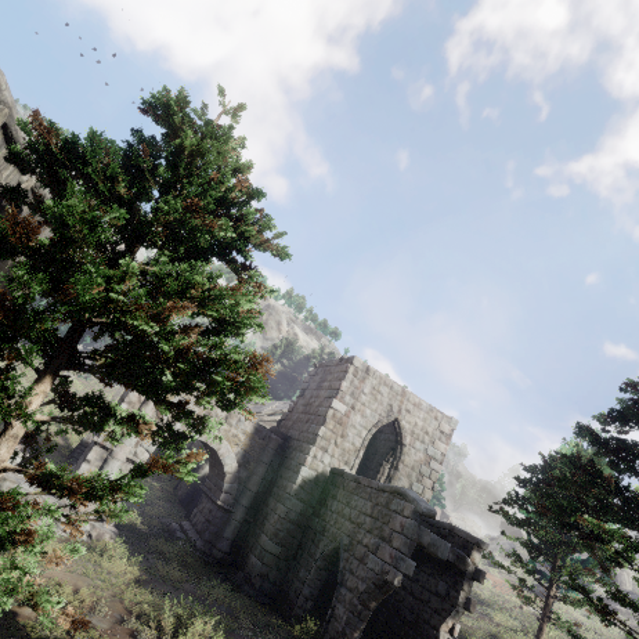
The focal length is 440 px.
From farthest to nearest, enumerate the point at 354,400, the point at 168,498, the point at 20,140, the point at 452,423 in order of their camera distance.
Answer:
the point at 168,498
the point at 452,423
the point at 354,400
the point at 20,140

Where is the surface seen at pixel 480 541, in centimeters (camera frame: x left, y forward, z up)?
(-499, 1478, -697)

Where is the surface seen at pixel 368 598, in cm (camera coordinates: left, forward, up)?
(-128, 1275, -763)

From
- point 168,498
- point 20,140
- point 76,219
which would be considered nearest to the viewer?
point 76,219

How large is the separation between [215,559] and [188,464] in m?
14.3

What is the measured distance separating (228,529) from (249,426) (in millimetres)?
4118

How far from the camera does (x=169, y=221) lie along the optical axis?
6250mm

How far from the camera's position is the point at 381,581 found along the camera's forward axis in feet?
41.2

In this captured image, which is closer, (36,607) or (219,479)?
(36,607)

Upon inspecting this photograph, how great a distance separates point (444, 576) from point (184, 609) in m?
8.28

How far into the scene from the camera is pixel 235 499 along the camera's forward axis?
19.1 metres

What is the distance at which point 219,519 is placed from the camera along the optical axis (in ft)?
61.3

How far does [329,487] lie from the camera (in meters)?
17.6

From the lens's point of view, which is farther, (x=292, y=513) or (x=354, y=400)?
(x=354, y=400)

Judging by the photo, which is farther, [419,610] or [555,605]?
[555,605]

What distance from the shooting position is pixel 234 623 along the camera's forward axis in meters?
13.1

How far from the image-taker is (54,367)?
6341 millimetres

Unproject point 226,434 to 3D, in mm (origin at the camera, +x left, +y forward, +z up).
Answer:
(4126, 19216, -4969)

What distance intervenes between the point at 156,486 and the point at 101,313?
2361 centimetres

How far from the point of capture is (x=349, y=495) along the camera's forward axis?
16.2m

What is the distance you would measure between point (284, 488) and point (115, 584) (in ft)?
23.4

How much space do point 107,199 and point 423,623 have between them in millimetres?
15570

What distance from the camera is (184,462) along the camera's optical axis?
19.9 ft
